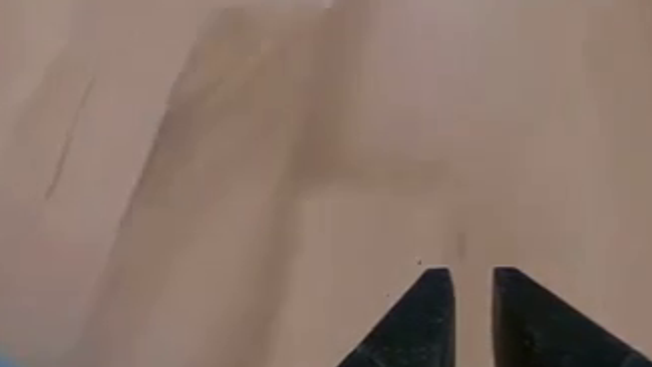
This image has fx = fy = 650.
Find which of point column 504, row 261 and point column 219, row 163 lies farther from the camera. Use a full sentence. -> From the camera's viewpoint, the farther of point column 504, row 261 and point column 219, row 163 is point column 219, row 163.
Tell me if point column 432, row 103 is beyond 10 cm from the camera. -> yep
Which of point column 640, row 183 or point column 9, row 45 is the shorter distance from the camera? Use a full sentence. -> Looking at point column 640, row 183 and point column 9, row 45, the camera sits closer to point column 640, row 183.
How far back from the lens is point column 432, row 51? (in centimetres) Use a full sentence. -> From where the picture was taken, point column 432, row 51 is about 23.2 cm away.
What's the z-distance of point column 39, row 87 from the camera? (in centimetres) Use a full sentence. -> The distance between the camera and point column 39, row 87 comes out to 23.5 cm.
